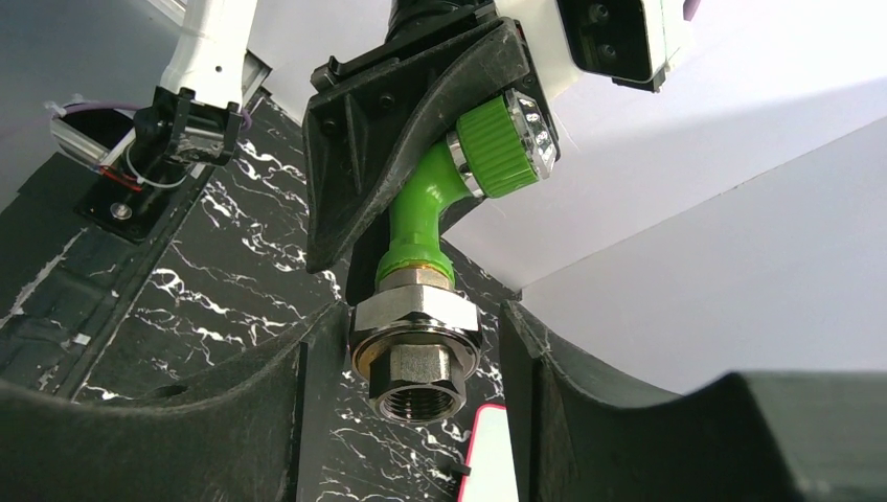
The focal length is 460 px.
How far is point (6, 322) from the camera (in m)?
0.386
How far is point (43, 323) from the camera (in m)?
0.404
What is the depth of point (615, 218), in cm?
95.4
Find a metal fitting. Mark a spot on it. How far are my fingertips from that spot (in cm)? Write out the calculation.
Where the fingertips would meet: at (420, 309), depth ≈ 14.9 cm
Metal fitting: at (414, 342), depth ≈ 12.6 cm
Forward = object depth − fingertip depth = 12.6 − 14.9 = -2.3 cm
Right of the fingertips ≈ 0.0 cm
Down from the fingertips ≈ 0.7 cm
Straight-line distance = √(forward² + right² + down²) = √((-2.3)² + 0.0² + 0.7²) = 2.4 cm
